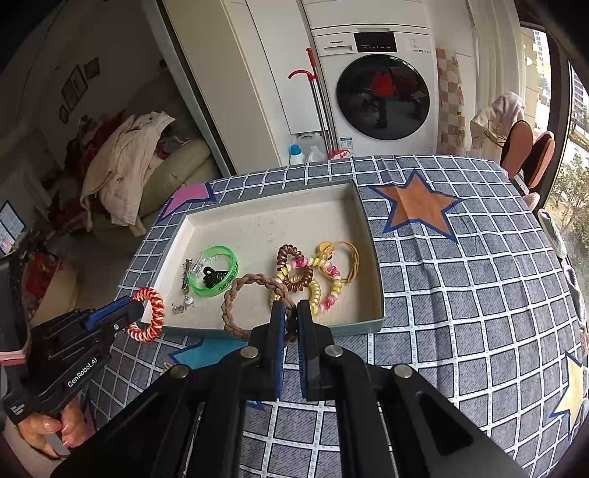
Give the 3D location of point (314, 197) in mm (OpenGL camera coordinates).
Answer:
(39, 81, -332)

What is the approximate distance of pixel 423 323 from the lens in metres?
0.189

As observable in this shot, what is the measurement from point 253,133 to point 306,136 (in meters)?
0.408

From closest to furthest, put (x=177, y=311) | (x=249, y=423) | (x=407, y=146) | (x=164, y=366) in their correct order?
(x=249, y=423), (x=164, y=366), (x=177, y=311), (x=407, y=146)

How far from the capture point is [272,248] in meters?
0.303

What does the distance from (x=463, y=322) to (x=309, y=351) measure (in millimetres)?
196

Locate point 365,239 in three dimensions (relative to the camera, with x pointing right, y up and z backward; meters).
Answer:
(0.091, 0.014, -0.255)

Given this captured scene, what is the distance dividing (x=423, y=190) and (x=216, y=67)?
3.095 feet

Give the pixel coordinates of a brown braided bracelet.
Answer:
[236, 287]

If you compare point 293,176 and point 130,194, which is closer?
point 293,176

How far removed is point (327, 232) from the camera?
297mm

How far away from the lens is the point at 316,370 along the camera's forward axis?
69mm

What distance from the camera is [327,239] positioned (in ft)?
0.951

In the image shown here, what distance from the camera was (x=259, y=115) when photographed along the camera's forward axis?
0.869 meters

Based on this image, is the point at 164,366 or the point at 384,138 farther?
the point at 384,138

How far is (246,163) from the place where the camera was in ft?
3.608

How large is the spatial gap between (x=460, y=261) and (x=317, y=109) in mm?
936

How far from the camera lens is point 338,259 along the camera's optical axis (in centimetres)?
26.5
